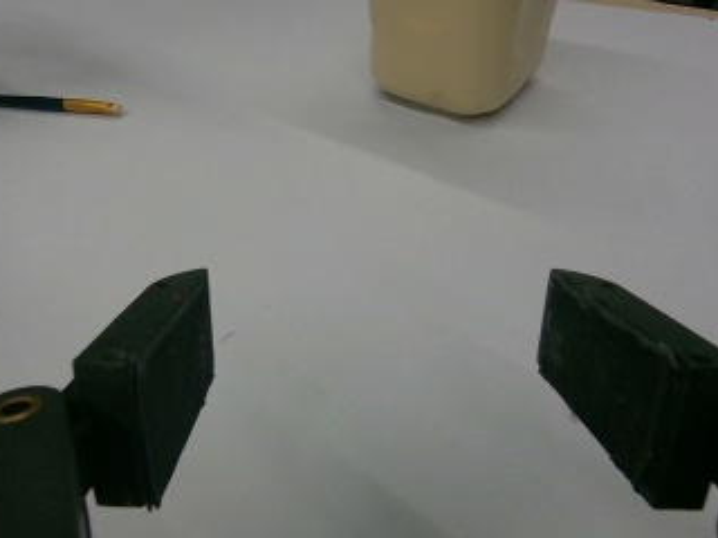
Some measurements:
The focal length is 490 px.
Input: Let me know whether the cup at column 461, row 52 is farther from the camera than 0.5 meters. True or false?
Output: False.
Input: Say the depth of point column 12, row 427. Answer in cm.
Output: The depth is 5.8 centimeters.
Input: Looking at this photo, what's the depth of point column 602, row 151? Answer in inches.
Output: That's 9.9 inches.
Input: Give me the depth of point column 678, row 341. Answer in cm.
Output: Roughly 7.2 centimeters from the viewpoint.
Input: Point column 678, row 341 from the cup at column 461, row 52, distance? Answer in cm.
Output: Looks like 20.7 centimeters.
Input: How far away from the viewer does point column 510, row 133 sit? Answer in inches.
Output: Point column 510, row 133 sits about 10.4 inches away.
